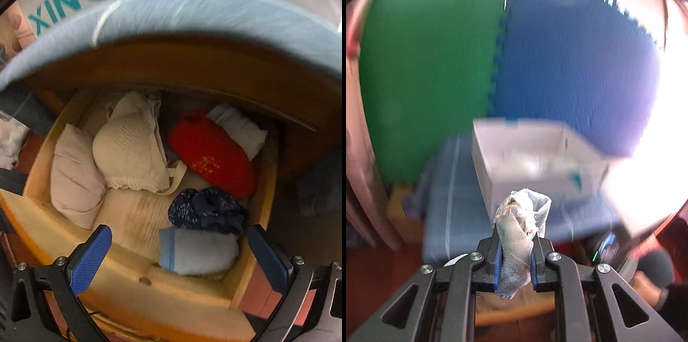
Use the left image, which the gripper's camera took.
Does pixel (231,160) fall at a range of less than 30 centimeters from the camera? True or false?

true

Which is nearer to the camera, would you say: pixel (234,99) or pixel (103,136)?

pixel (234,99)

Length of the straight line joining pixel (72,234) and pixel (234,99)? I need it in cm.

approximately 23.8 centimeters

